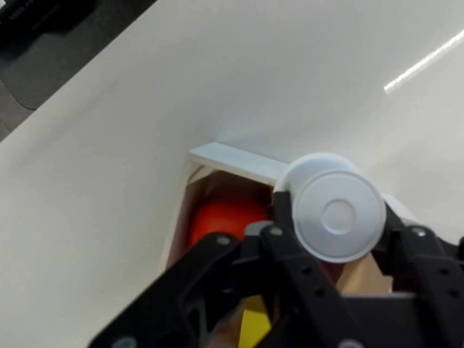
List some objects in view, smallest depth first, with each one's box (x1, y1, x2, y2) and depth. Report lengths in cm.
1. white box: [158, 143, 287, 274]; 19.5 cm
2. red ball: [188, 198, 269, 246]; 22.0 cm
3. yellow block: [238, 296, 271, 348]; 24.2 cm

